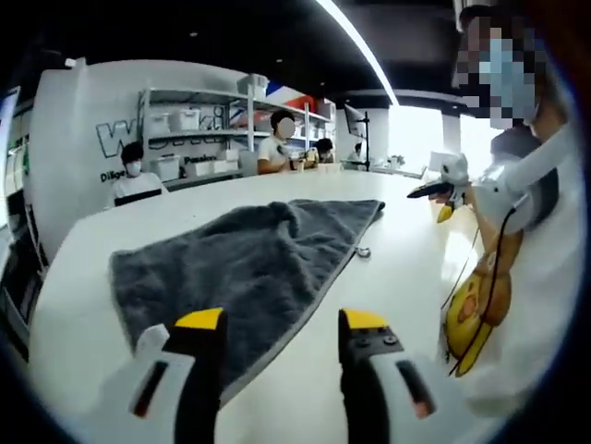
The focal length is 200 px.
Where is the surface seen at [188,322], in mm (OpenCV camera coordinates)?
(-55, 54, 85)

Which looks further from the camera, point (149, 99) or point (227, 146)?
point (227, 146)

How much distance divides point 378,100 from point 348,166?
13.019ft

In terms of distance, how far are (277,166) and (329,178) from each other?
0.59 metres

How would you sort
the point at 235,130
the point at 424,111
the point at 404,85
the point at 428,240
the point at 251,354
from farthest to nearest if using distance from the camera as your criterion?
the point at 424,111 → the point at 404,85 → the point at 235,130 → the point at 428,240 → the point at 251,354

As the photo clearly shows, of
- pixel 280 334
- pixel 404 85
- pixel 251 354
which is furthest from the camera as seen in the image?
pixel 404 85

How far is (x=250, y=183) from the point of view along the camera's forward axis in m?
1.08

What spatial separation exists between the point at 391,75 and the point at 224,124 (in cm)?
390.8

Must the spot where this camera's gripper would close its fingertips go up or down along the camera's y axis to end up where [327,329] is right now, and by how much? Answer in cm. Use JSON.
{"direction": "down", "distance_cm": 6.0}

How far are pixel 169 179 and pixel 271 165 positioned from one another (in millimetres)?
1223

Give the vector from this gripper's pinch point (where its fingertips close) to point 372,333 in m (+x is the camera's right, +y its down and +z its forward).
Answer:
(0.042, 0.004, -0.047)

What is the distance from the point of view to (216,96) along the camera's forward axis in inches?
87.44

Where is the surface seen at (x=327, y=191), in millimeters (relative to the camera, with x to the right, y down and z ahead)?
(165, -141, 866)

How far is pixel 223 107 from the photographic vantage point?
269.4 cm

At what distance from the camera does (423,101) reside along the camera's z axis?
376.2 centimetres

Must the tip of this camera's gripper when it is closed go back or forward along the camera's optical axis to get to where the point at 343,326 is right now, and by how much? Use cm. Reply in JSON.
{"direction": "back", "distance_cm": 3.1}

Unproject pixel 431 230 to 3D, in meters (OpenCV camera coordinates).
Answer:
(0.368, 0.023, 0.411)

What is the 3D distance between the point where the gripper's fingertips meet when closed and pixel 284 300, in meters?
0.09

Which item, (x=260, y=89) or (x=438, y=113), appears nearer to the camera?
(x=260, y=89)

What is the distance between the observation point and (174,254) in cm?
28.8

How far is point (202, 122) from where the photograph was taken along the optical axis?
8.236 ft

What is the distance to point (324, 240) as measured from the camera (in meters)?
0.35

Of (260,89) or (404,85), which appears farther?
(404,85)

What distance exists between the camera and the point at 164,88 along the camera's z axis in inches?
58.99

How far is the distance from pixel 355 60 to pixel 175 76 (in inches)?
133.64

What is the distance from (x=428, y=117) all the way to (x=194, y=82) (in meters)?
5.96

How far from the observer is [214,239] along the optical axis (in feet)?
1.15
